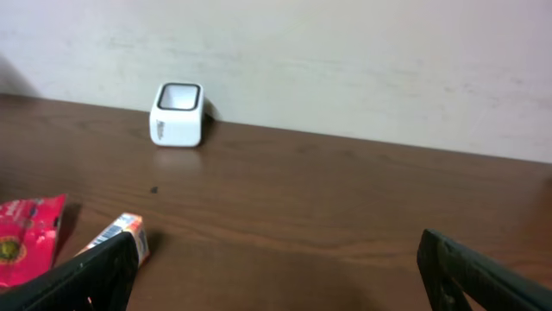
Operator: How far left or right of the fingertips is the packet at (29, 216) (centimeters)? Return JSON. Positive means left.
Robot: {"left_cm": 26}
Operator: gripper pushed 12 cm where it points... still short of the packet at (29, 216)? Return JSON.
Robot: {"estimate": true}
